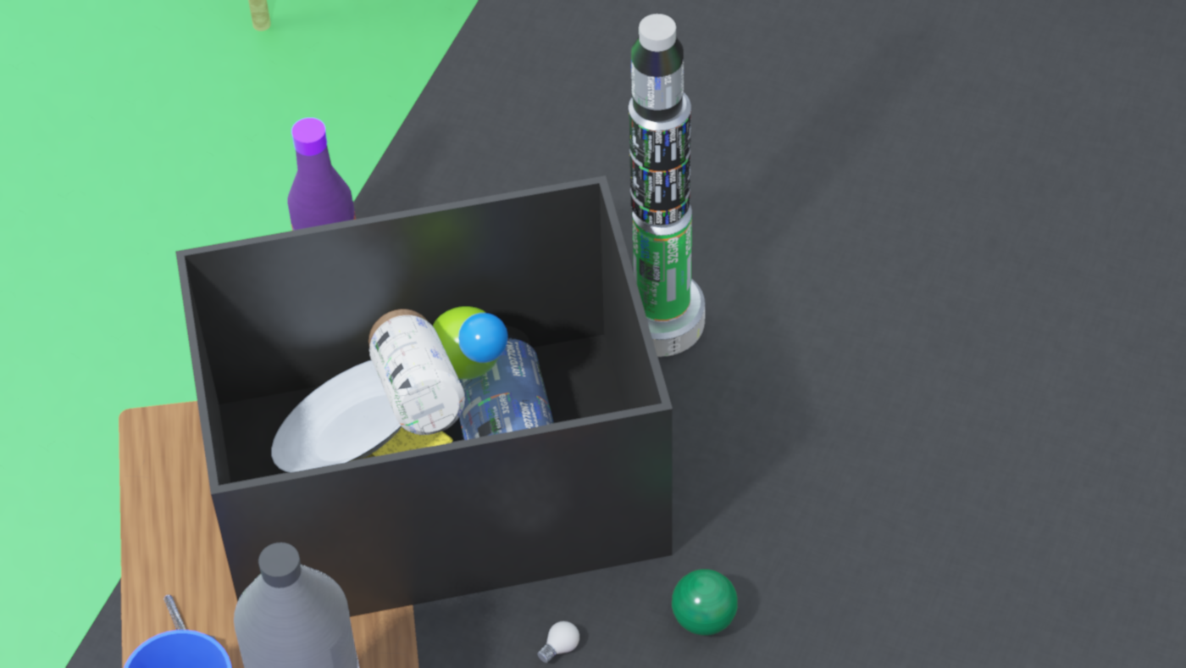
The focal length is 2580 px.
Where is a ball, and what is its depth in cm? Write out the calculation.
Location: (483, 337)
Edge pixels: (465, 320), (499, 354)
Size in the image = sqrt((499 - 465)^2 + (354 - 320)^2) = 48 px
Real size ≈ 4.2 cm
Depth = focal length * real size / size in the image = 2580 * 4.2 / 48 = 225.8 cm
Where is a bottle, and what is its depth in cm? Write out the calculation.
Location: (657, 69)
Edge pixels: (632, 68), (683, 68)
Size in the image = 683 - 632 = 51 px
Real size ≈ 4.2 cm
Depth = focal length * real size / size in the image = 2580 * 4.2 / 51 = 212.5 cm
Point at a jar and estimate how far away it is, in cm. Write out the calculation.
Location: (415, 373)
Edge pixels: (382, 386), (447, 357)
Size in the image = sqrt((447 - 382)^2 + (386 - 357)^2) = 71 px
Real size ≈ 6.0 cm
Depth = focal length * real size / size in the image = 2580 * 6.0 / 71 = 218.0 cm
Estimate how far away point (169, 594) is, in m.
2.263
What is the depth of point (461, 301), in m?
2.354
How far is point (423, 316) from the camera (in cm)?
235.9
